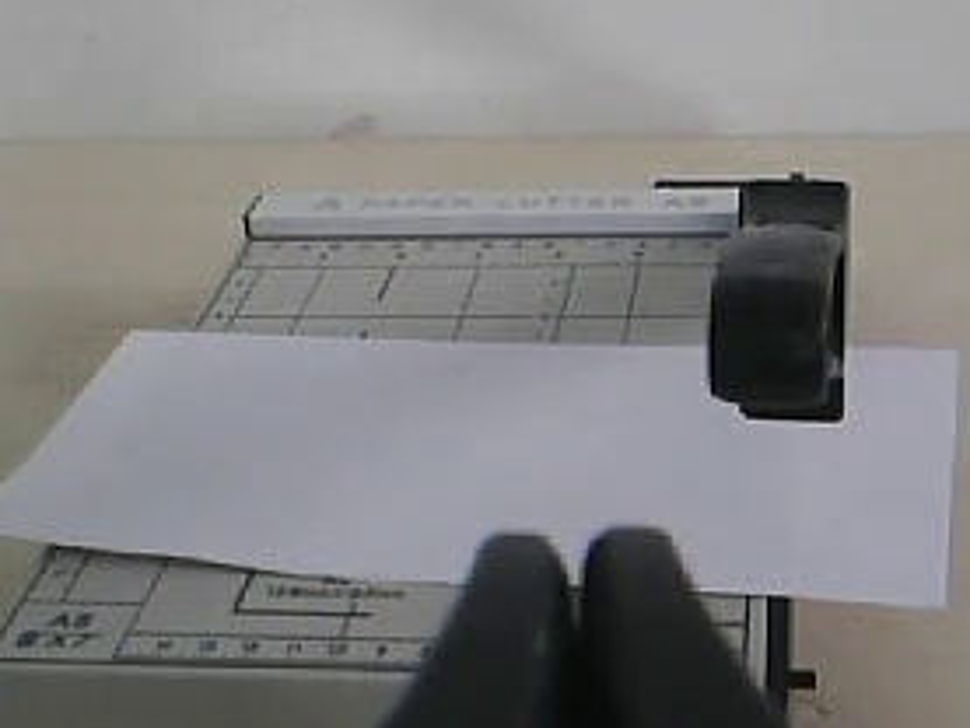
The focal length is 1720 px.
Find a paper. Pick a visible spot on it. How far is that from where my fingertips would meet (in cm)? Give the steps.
Where the fingertips would meet: at (575, 650), depth ≈ 12.0 cm
Paper: at (302, 456), depth ≈ 45.4 cm
Ahead = object depth - fingertip depth = 45.4 - 12.0 = 33.4 cm
Right of the fingertips ≈ -7.3 cm
Down from the fingertips ≈ 3.8 cm
Total distance = √(ahead² + right² + down²) = √(33.4² + (-7.3)² + 3.8²) = 34.4 cm
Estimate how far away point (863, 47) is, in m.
0.69
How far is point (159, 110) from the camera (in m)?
0.75
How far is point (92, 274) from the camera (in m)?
0.65
